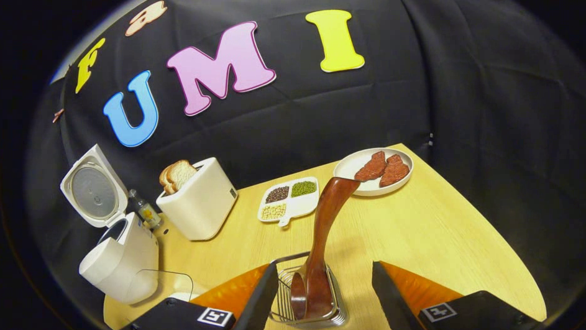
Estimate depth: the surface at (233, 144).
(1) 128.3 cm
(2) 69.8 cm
(2)
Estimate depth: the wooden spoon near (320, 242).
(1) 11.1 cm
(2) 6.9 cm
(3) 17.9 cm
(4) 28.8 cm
(3)
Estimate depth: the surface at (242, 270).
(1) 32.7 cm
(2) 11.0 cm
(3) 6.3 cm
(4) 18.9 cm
(1)
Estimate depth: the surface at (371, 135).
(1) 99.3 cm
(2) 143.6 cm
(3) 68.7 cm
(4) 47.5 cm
(3)
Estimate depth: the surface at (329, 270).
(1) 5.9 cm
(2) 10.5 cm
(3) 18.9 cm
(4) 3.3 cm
(3)
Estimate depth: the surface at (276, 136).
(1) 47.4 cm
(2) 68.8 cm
(2)
